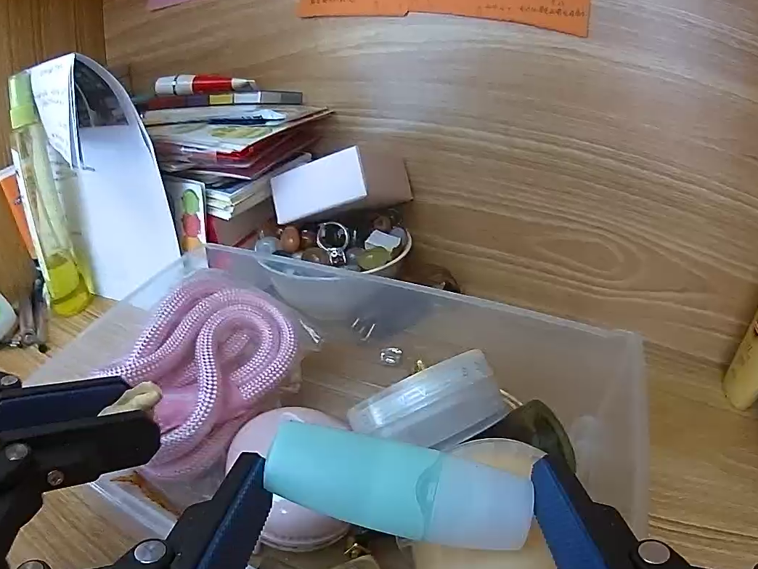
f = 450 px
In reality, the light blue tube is 23 mm wide.
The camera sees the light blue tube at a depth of 104 mm.
